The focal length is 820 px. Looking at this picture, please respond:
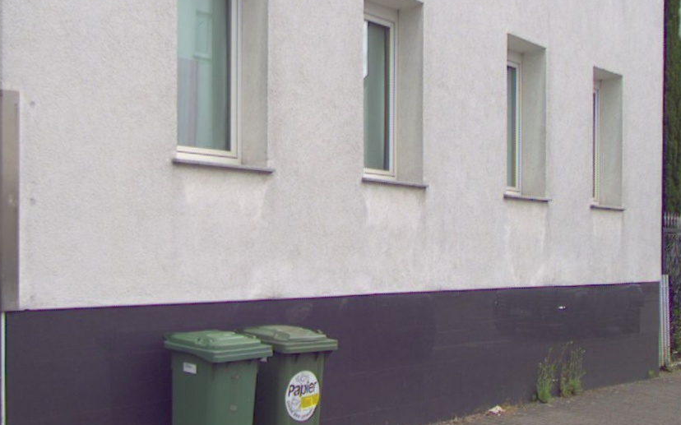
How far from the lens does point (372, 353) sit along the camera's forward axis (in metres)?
6.39

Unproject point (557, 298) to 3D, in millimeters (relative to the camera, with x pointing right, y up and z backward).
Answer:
(2161, -855, -8638)

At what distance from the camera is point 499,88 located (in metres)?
7.88

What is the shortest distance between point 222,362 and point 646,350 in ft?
23.9

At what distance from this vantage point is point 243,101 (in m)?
5.79

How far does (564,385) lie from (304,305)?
4.04 metres

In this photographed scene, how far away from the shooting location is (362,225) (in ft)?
20.8

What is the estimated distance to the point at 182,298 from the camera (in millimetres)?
4981

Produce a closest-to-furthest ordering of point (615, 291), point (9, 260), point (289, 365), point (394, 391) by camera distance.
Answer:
point (9, 260), point (289, 365), point (394, 391), point (615, 291)

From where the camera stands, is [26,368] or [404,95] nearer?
[26,368]

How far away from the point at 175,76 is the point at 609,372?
6.35m

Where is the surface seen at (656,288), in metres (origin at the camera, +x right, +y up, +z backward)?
(3.81, -0.92, -10.60)

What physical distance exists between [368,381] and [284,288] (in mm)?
1145

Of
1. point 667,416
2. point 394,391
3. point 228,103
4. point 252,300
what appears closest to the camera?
point 252,300

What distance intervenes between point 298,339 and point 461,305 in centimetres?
279

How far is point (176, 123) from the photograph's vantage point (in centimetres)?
515

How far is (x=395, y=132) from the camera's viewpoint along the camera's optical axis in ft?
23.4

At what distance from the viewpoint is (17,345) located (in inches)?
161

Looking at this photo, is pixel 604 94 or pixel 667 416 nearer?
pixel 667 416

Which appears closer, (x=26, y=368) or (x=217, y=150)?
(x=26, y=368)

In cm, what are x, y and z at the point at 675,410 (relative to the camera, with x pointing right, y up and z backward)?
(308, -179, -799)

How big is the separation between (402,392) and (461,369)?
88cm

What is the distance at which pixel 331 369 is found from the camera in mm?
5991
